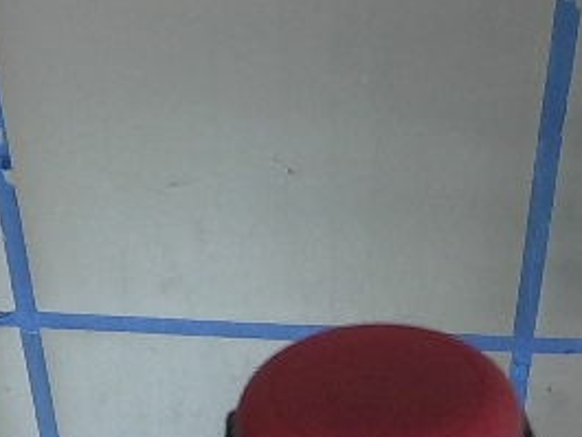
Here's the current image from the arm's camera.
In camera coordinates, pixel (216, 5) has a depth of 16 in.
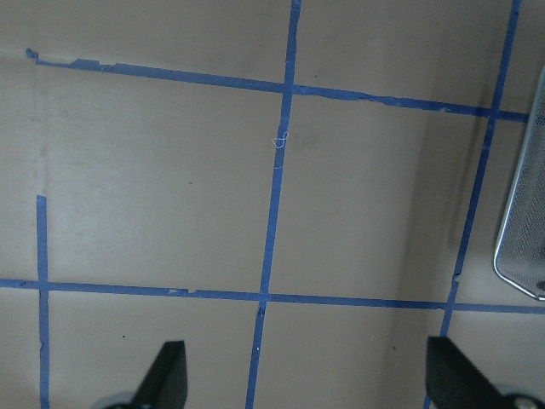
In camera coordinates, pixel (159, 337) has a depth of 18 in.
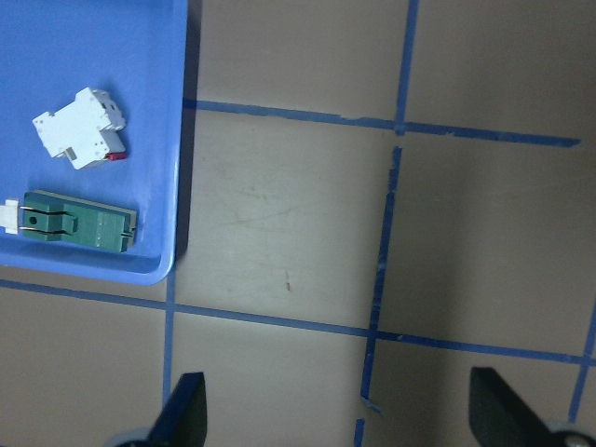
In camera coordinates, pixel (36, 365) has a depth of 22 in.
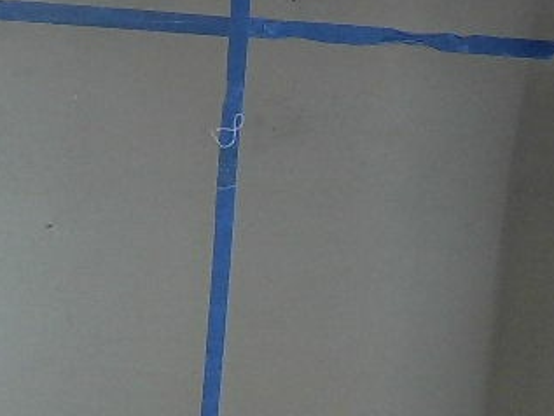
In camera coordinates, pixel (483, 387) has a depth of 19 in.
